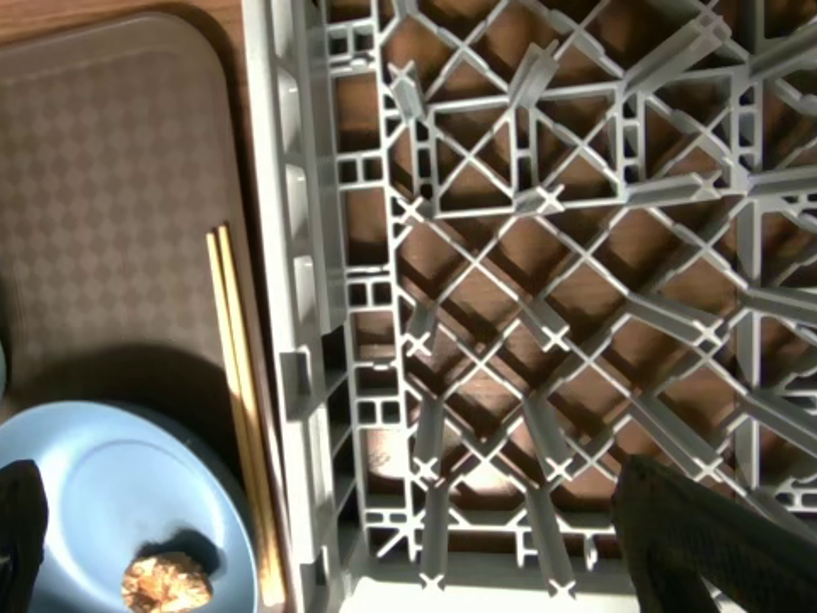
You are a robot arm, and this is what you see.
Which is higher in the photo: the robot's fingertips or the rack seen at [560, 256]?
The rack seen at [560, 256].
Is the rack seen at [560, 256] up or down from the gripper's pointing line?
down
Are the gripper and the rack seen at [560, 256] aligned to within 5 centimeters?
No.
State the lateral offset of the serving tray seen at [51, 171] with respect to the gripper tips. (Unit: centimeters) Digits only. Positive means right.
-18.2
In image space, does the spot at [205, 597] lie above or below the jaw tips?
Below.
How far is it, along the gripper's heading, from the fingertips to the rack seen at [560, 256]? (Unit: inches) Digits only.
8.0
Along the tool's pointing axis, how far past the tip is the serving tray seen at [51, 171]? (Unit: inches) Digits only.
11.1
